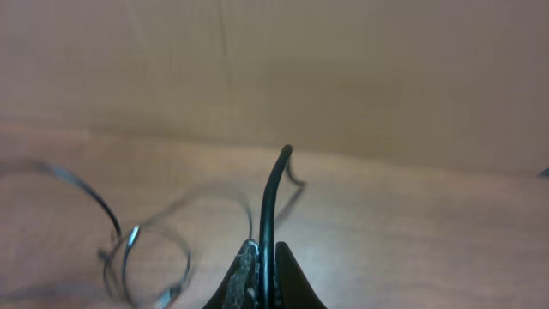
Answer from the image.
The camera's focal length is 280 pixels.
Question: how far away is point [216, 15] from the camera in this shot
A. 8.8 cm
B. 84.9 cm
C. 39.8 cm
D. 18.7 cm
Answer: C

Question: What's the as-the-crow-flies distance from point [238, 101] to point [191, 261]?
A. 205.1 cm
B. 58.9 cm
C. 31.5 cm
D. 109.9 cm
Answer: C

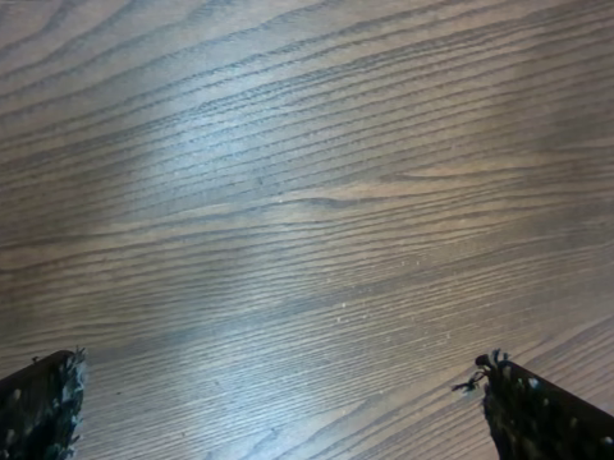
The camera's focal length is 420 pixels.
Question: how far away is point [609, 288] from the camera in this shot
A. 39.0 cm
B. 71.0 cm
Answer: A

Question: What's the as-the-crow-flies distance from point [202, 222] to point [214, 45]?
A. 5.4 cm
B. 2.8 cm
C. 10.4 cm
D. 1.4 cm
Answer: C

